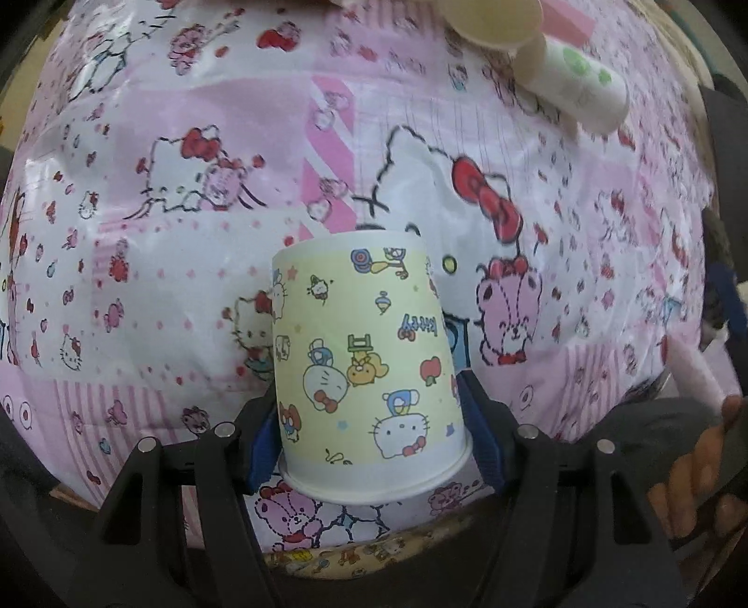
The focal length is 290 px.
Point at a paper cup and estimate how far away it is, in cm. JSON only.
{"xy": [370, 414], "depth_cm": 6.5}
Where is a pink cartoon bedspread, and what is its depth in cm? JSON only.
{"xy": [193, 138], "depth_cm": 11.3}
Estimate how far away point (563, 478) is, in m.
0.057
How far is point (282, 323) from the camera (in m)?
0.079
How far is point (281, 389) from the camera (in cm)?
7.8
